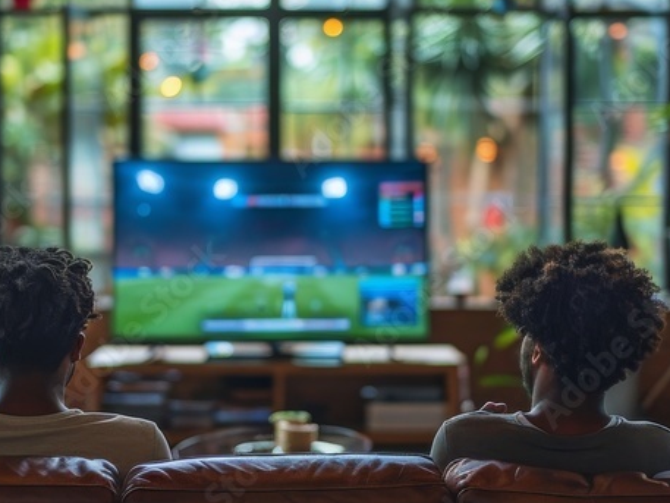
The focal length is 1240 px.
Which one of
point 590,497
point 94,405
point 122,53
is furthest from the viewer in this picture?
point 122,53

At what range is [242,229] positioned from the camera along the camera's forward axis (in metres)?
5.38

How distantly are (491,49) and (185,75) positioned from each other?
190 cm

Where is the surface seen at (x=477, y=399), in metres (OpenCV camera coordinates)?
(0.69, 0.72, 6.07)

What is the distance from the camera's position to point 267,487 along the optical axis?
6.72 feet

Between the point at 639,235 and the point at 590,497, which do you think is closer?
the point at 590,497

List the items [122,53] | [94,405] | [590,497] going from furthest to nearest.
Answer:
[122,53], [94,405], [590,497]

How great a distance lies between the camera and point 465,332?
6020 millimetres

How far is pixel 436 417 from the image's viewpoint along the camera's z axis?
5272 millimetres

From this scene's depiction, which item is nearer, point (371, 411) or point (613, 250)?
point (613, 250)

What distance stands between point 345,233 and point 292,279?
0.30 meters

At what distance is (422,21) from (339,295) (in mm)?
1916

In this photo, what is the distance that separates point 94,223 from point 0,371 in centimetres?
396

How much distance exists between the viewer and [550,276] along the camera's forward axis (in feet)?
7.68

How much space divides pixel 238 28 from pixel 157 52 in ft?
1.37

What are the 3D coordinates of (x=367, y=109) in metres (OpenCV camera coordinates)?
(0.16, -0.71, 6.23)

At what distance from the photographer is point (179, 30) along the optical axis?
614 cm

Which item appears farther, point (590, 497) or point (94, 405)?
point (94, 405)

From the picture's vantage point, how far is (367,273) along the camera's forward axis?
17.8ft

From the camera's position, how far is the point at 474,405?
601 centimetres

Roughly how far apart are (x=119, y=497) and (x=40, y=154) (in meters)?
4.39

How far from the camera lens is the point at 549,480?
2082mm

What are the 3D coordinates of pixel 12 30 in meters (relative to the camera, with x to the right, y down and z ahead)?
(-1.60, -1.10, 6.10)
